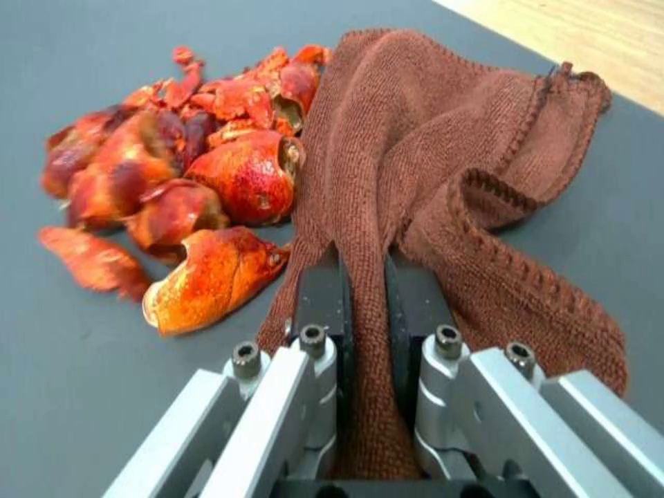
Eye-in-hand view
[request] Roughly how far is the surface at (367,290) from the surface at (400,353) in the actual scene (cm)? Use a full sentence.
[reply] A straight line from the surface at (367,290) to the surface at (400,353) would be 2.2 cm long.
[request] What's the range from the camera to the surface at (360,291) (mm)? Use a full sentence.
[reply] The distance from the camera to the surface at (360,291) is 114 mm.
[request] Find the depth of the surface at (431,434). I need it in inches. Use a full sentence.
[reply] The camera is separated from the surface at (431,434) by 3.5 in.
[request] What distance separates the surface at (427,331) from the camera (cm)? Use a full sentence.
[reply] The distance from the camera to the surface at (427,331) is 9.1 cm.
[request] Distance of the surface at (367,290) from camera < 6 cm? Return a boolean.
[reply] False
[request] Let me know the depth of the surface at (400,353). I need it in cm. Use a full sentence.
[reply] From the viewpoint of this photo, the surface at (400,353) is 9.7 cm away.
